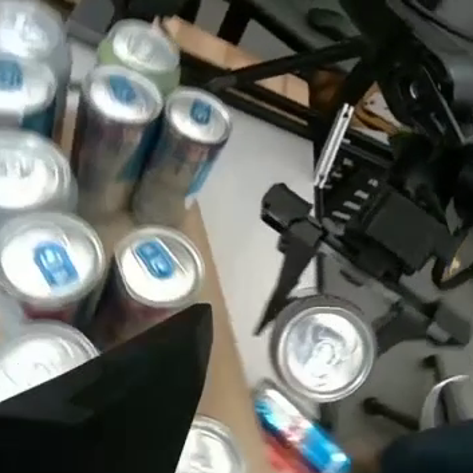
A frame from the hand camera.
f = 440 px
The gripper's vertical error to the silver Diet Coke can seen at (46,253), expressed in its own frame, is 2.4 cm down.
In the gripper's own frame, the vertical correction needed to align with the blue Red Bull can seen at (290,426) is 30.1 cm down.
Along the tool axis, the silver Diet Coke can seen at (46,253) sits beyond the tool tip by 10.9 cm.
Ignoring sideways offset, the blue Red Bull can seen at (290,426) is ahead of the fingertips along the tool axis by 29.0 cm.
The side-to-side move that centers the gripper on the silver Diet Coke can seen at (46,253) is 14.1 cm to the left.
